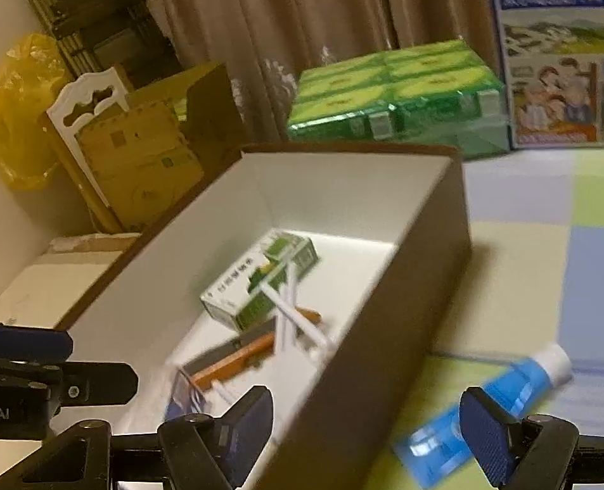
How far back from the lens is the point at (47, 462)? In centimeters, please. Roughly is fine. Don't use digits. Seven centimetres
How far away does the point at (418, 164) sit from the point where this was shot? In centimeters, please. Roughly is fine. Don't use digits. Forty centimetres
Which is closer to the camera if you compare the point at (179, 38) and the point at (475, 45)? The point at (475, 45)
